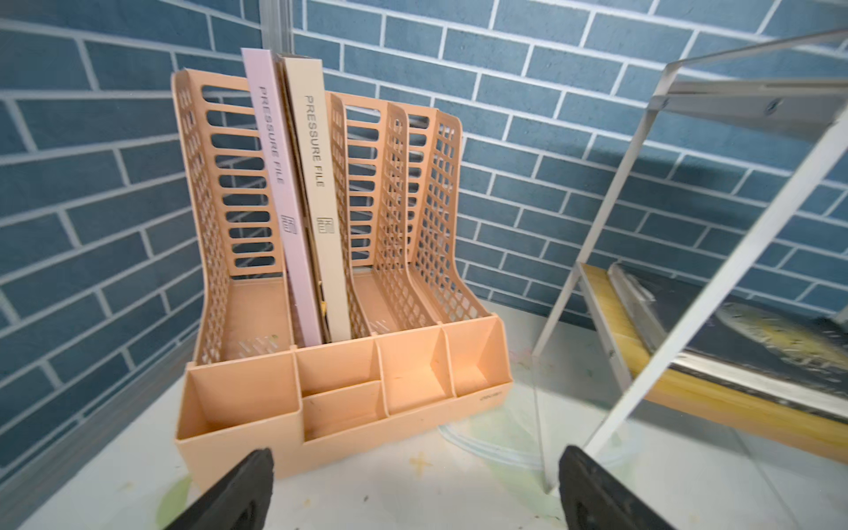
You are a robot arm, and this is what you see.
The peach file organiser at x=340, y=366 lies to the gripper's left.
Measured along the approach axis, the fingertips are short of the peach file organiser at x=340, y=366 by 175 mm.
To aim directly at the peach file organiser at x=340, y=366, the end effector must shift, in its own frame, down.
